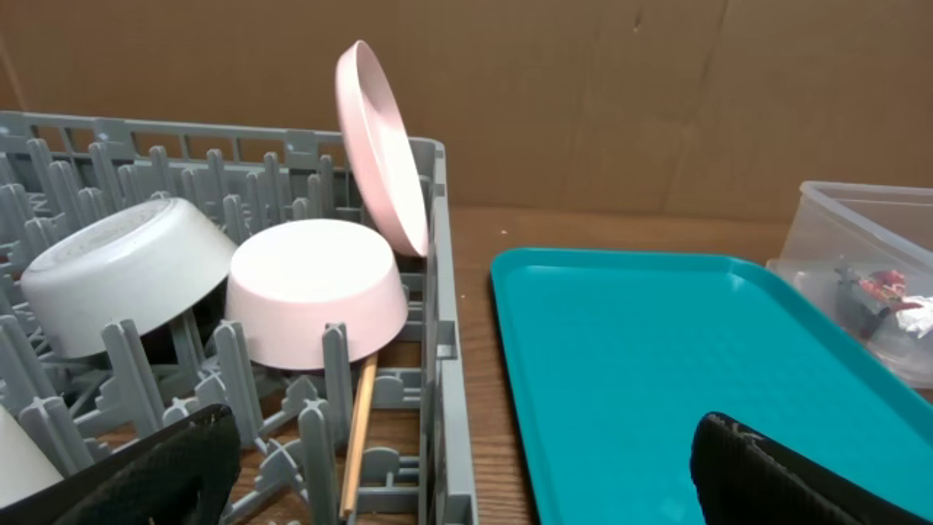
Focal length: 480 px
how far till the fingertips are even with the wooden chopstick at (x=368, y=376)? 6.1 inches
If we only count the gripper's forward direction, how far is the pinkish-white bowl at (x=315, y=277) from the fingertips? 6.7 inches
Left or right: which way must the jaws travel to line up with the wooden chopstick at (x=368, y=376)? Left
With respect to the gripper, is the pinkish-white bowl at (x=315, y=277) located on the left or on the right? Left
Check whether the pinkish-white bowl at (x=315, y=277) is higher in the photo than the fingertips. Yes
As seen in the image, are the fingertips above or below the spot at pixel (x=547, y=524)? Above
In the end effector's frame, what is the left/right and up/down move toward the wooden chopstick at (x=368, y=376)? Left by 2.3 inches and down by 4.5 inches
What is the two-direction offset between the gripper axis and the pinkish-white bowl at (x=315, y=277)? Left by 3.4 inches and down by 2.1 inches
